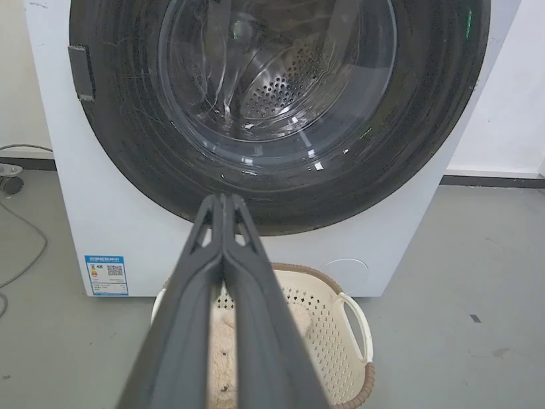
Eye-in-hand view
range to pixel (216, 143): 49.2 centimetres
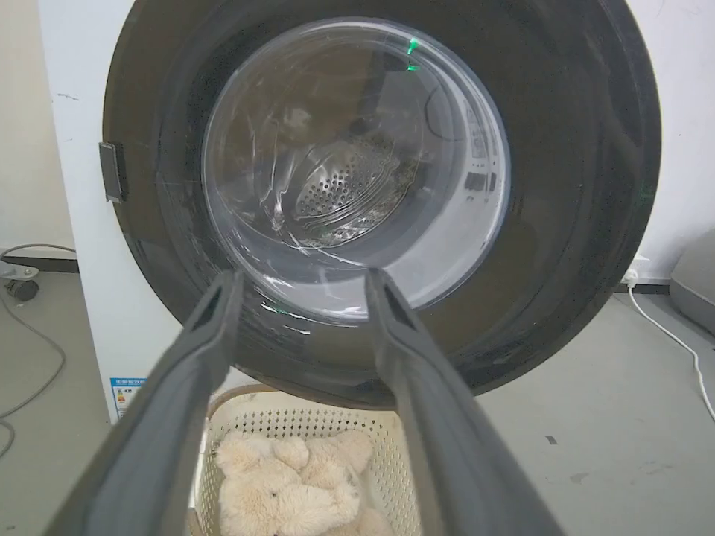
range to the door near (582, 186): 34.3 centimetres
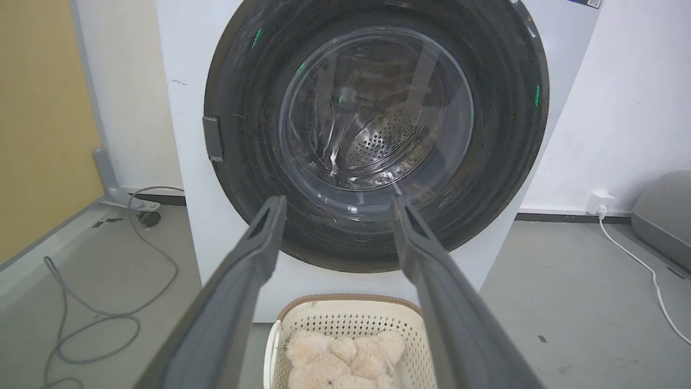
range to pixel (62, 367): 48.9 centimetres
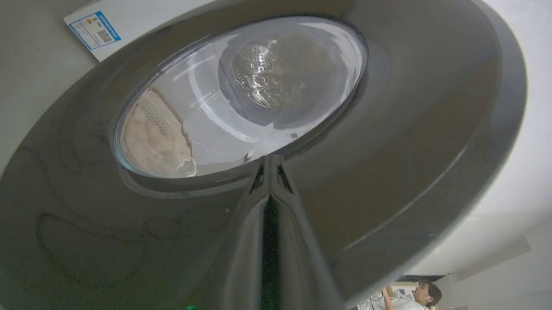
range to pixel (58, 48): 45.8 centimetres
